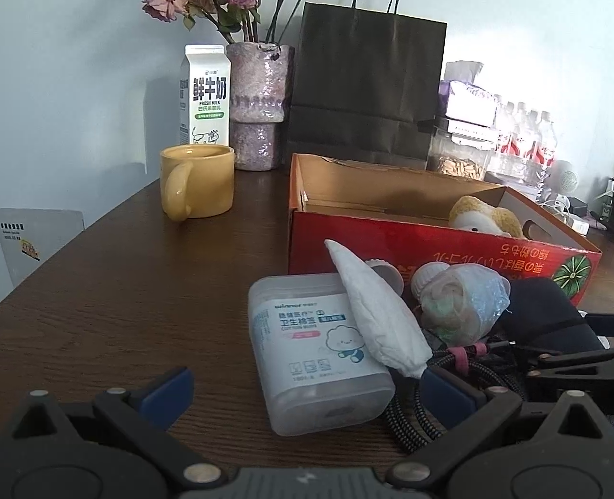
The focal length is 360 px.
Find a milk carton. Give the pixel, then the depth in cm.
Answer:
(204, 95), 53.7 cm

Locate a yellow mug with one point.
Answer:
(197, 180)

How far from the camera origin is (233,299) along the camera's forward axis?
0.28m

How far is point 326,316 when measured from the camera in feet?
0.61

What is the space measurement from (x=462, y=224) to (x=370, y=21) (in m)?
0.41

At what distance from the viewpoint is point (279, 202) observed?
0.50m

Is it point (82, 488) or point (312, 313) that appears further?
point (312, 313)

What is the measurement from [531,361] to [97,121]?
937 millimetres

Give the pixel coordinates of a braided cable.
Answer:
[410,420]

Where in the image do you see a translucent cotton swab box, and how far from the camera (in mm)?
[310, 344], 173 mm

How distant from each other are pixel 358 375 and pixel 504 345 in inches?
5.01

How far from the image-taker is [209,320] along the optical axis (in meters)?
0.25

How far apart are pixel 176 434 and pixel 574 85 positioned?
962mm

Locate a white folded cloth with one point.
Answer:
(377,316)

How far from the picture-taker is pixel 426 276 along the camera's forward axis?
27.7 cm

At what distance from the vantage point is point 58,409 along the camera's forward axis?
68 millimetres

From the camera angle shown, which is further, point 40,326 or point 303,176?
point 303,176

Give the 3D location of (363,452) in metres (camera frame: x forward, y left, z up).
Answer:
(0.165, -0.030, -0.106)

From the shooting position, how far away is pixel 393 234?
271 millimetres

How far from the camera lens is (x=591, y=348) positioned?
189 millimetres

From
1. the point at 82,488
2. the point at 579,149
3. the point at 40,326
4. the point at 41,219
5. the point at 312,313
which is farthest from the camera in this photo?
the point at 41,219

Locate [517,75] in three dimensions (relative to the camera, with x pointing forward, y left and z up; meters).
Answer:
(0.617, -0.455, 0.392)

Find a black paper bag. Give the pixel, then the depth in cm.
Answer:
[366,86], 57.6 cm
